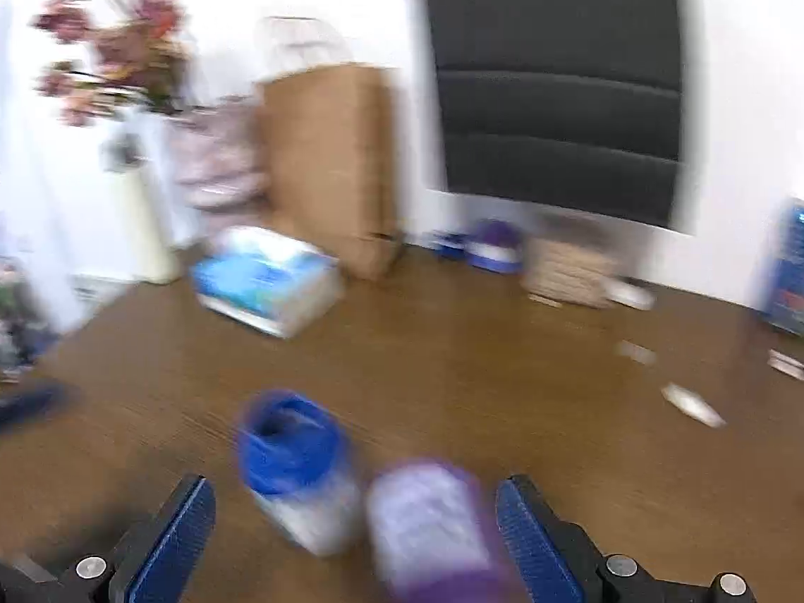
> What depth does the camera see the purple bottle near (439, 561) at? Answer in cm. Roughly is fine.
19 centimeters
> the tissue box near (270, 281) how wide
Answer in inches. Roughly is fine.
4 inches
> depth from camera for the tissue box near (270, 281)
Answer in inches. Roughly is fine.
17 inches
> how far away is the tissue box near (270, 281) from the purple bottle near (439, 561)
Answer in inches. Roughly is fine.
13 inches
